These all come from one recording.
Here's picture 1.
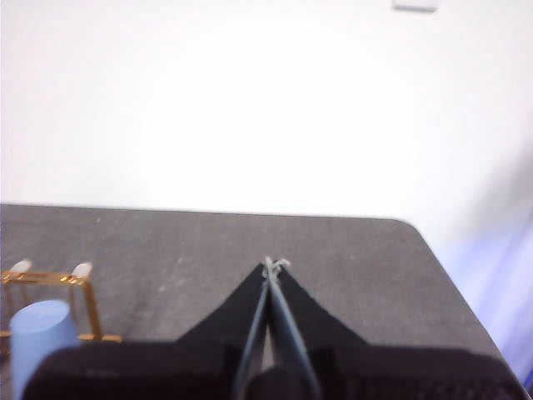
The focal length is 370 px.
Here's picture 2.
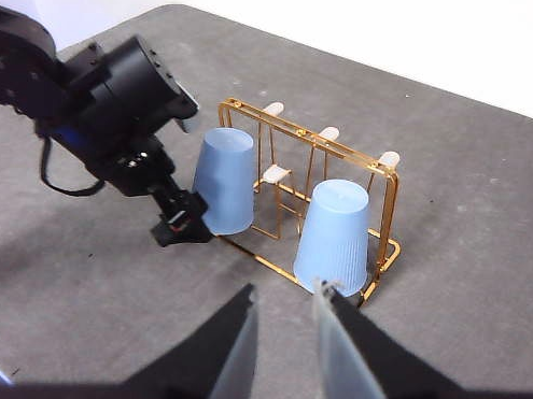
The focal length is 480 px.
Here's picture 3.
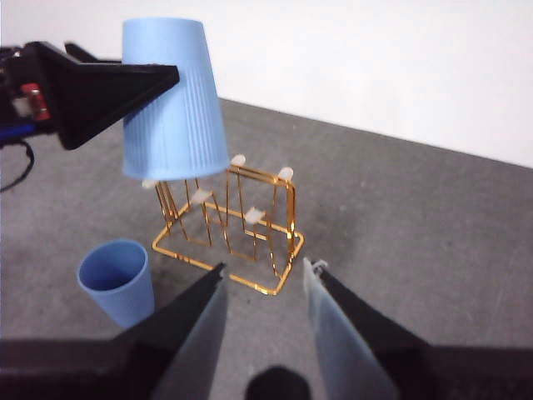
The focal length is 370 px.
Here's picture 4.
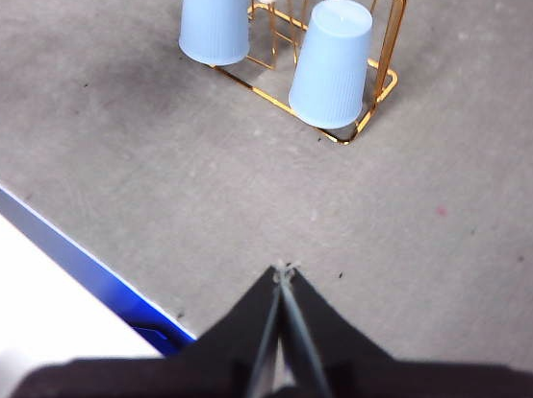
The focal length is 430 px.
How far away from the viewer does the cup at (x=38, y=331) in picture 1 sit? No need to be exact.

0.39 meters

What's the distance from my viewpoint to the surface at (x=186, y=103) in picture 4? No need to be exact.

0.53 meters

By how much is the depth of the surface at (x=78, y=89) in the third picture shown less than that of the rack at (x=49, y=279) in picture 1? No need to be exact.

0.20 meters

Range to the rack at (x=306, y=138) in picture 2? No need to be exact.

0.50 meters

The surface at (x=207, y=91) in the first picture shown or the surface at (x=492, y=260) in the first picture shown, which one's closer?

the surface at (x=207, y=91) in the first picture shown

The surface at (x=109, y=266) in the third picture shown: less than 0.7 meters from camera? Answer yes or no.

yes

